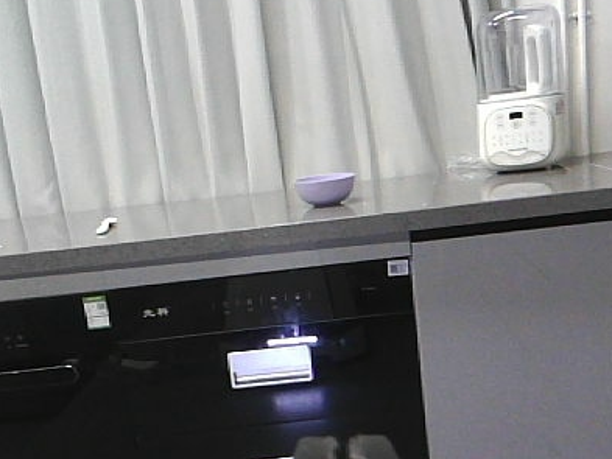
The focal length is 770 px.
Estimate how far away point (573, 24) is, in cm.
180.4
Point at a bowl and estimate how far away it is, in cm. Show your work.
Position in the image: (326, 189)
Endpoints: (298, 193), (352, 187)
Span in the image = √((352 - 298)² + (193 - 187)²) = 54 px
True span ≈ 11.3 cm
Depth = focal length × true span / span in the image = 770 × 11.3 / 54 = 161.1 cm
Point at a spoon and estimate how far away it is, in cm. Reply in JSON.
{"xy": [105, 227], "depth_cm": 165.1}
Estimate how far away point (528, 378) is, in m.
1.48
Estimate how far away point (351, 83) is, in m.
2.02
